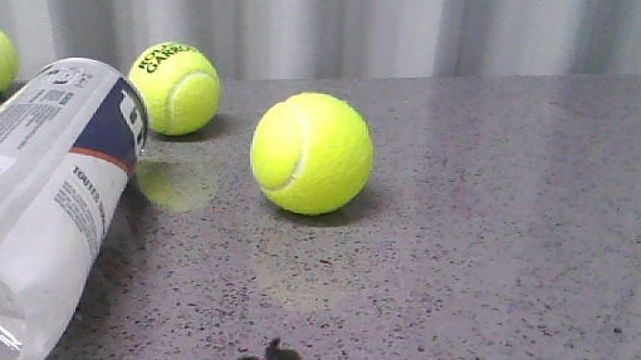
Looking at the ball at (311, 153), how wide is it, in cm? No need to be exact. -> 7 cm
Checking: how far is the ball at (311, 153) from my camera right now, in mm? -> 304 mm
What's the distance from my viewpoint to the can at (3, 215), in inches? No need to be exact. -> 8 in
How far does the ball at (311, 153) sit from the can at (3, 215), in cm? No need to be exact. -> 15 cm
